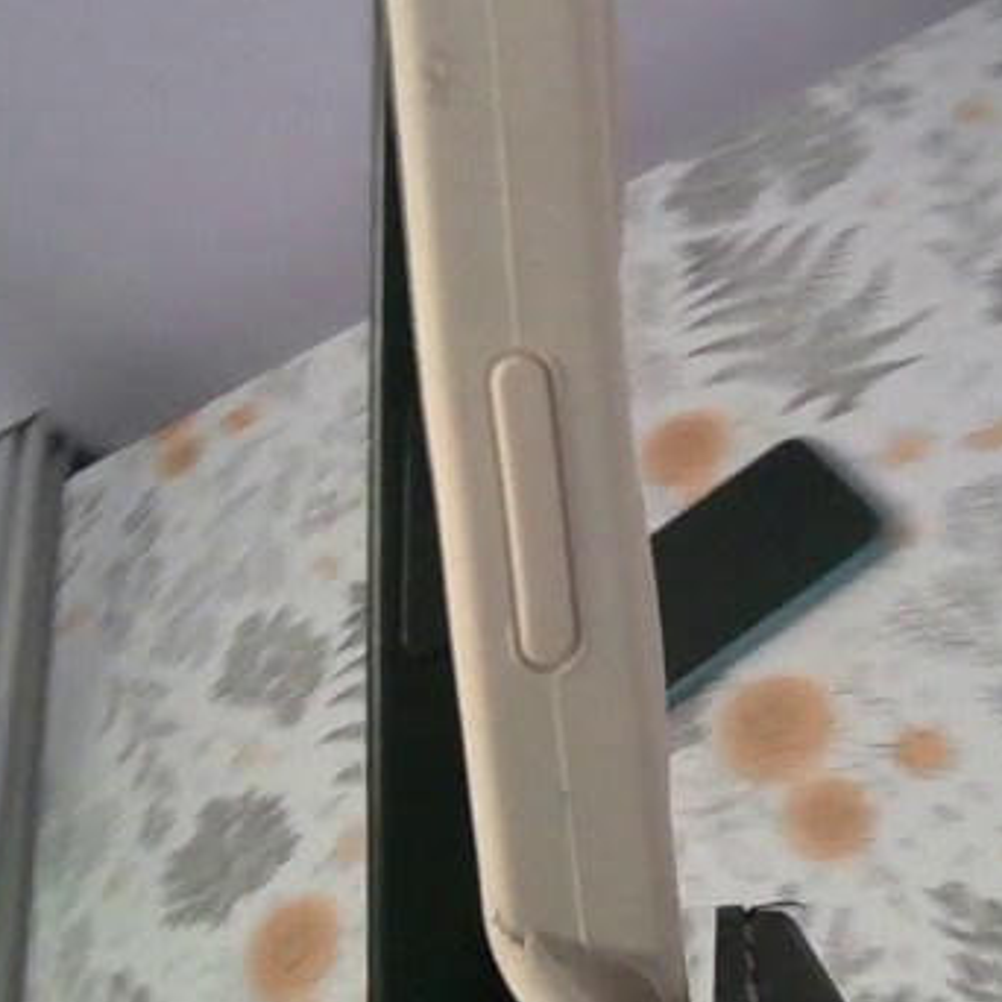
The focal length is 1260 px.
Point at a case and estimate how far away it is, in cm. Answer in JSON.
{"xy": [525, 417], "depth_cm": 7.1}
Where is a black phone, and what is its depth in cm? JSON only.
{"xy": [408, 710], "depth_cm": 8.0}
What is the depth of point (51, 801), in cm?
56.0
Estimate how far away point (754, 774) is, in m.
0.434
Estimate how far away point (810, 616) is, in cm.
46.4
